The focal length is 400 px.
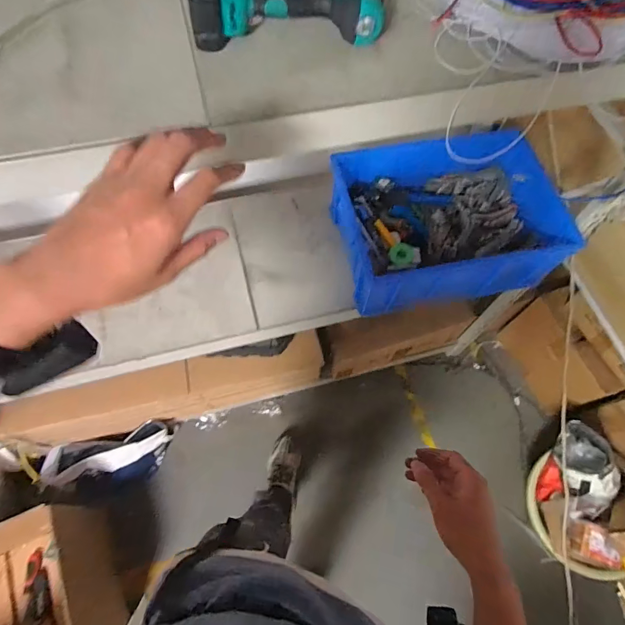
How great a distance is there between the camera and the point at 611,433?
132.1 cm

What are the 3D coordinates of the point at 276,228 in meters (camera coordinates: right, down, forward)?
(-0.093, -0.217, 1.046)

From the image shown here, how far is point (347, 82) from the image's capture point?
1.529 ft

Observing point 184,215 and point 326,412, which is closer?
point 184,215

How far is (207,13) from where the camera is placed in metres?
0.44

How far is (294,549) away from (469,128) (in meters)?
1.44

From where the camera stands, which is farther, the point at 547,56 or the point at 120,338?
the point at 120,338

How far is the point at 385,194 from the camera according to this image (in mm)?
987

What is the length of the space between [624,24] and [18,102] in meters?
0.69

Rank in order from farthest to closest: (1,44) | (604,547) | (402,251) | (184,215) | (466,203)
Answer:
(604,547)
(466,203)
(402,251)
(1,44)
(184,215)

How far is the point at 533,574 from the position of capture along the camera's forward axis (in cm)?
137.8

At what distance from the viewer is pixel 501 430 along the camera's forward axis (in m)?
1.53

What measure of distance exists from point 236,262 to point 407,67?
61.5cm

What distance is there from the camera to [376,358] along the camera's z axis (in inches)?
54.26

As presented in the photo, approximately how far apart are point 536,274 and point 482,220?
0.18 meters

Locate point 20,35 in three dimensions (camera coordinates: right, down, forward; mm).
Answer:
(-337, -320, 469)

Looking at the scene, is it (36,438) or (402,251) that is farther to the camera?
(36,438)

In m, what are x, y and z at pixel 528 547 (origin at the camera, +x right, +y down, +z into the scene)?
(0.757, 0.825, 1.407)

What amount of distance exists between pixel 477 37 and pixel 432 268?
0.47 m

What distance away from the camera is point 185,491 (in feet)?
4.62

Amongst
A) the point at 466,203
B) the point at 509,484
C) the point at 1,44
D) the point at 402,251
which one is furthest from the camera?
the point at 509,484

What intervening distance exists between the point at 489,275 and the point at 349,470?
2.945 ft

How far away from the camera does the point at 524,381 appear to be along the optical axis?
61.53 inches
